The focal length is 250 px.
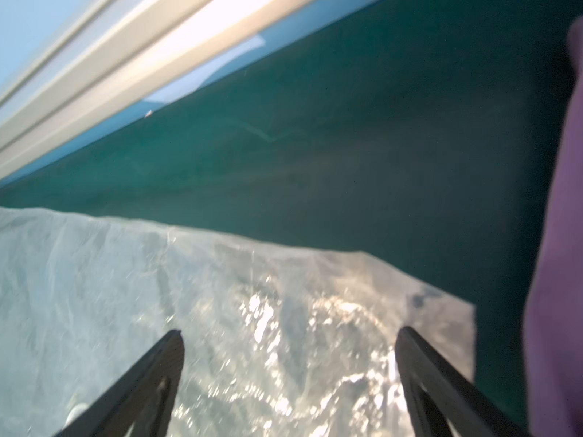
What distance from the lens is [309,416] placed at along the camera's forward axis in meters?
0.13

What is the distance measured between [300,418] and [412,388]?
0.07m

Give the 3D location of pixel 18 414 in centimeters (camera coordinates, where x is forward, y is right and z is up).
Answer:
(25.1, -28.4, -19.0)

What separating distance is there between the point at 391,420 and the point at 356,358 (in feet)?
0.09

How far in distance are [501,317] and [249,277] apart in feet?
0.40

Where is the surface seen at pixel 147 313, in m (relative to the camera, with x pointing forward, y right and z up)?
(0.185, -0.110, -0.067)

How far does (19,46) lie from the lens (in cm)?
16.2

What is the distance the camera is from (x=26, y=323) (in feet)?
0.86

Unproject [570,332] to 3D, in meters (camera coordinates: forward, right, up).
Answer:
(0.091, 0.098, -0.038)

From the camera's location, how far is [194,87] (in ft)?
0.61

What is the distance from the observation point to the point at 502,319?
103mm

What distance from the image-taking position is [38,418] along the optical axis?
234mm

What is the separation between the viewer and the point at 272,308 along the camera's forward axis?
0.480 ft

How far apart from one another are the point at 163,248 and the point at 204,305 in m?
0.06

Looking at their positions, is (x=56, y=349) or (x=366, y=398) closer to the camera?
(x=366, y=398)

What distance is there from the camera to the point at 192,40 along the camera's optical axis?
0.380 ft

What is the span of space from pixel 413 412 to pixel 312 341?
0.182 feet

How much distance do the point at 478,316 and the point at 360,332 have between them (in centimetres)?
5.0

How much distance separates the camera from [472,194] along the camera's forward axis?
0.11m

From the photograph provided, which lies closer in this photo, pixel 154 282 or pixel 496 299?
pixel 496 299

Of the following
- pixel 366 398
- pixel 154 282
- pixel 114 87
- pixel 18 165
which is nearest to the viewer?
pixel 366 398

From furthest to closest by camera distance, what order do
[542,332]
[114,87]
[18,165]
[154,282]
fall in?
1. [18,165]
2. [154,282]
3. [114,87]
4. [542,332]

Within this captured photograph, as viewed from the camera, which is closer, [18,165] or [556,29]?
[556,29]
